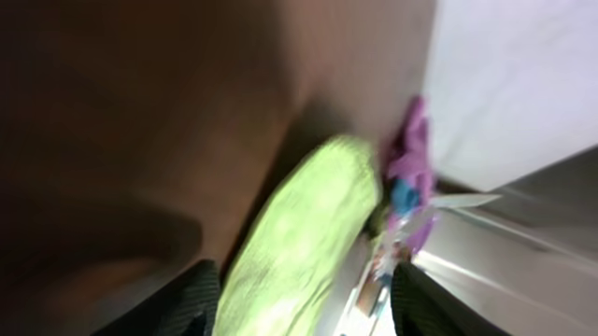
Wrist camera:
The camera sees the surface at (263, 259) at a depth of 15.2 cm.
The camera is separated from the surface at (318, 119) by 15.9 cm.
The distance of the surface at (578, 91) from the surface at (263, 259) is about 61.7 cm.
